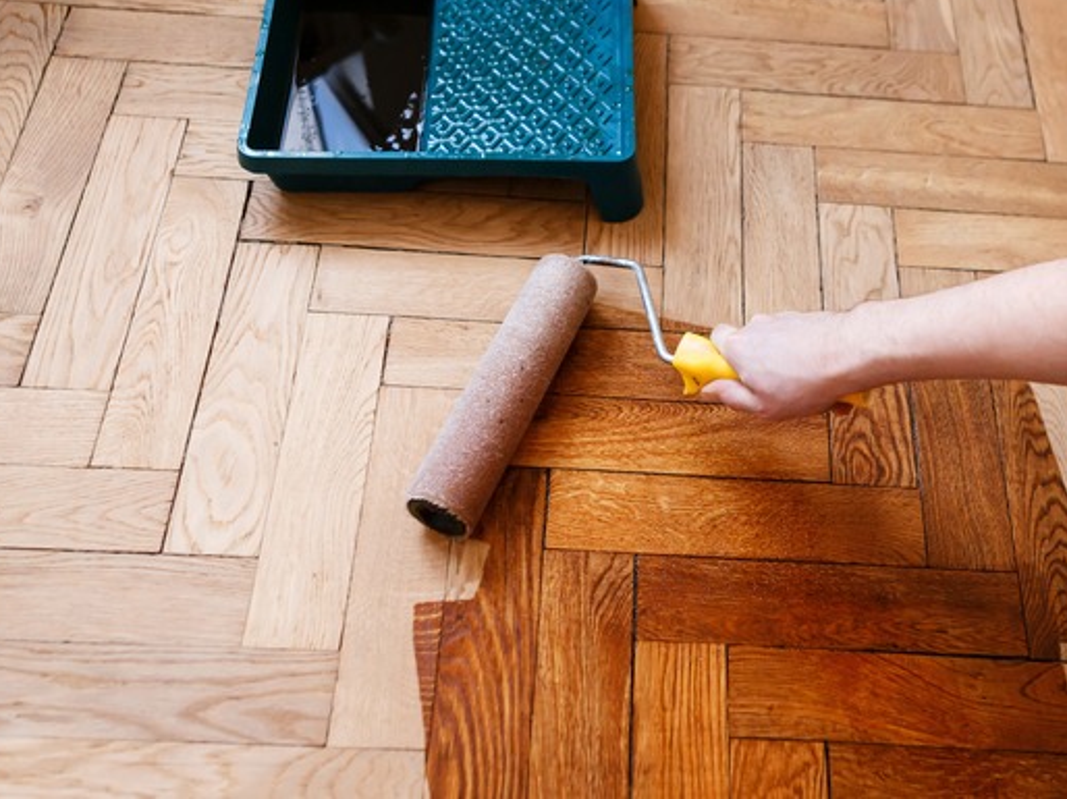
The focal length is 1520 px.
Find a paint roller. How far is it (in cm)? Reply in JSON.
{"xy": [528, 384], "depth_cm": 106.0}
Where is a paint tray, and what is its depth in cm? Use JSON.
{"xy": [443, 61], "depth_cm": 124.7}
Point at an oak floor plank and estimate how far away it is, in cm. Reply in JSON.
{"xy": [829, 607], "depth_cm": 106.3}
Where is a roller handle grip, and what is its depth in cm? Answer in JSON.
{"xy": [719, 368], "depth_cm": 101.8}
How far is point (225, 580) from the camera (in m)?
1.043
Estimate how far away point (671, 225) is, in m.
1.212
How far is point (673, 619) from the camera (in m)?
1.050
